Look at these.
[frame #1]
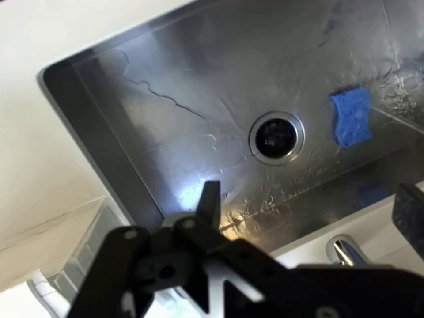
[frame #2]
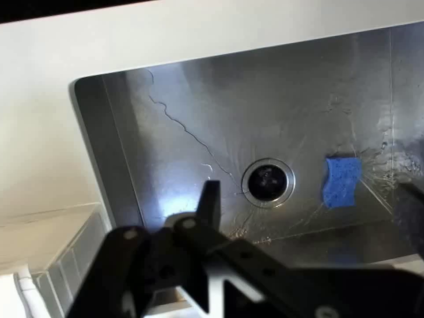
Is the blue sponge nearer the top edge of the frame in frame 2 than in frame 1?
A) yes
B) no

B)

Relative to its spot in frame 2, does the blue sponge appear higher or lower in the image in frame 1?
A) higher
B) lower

A)

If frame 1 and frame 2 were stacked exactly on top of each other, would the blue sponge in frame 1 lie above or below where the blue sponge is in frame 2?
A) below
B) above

B)

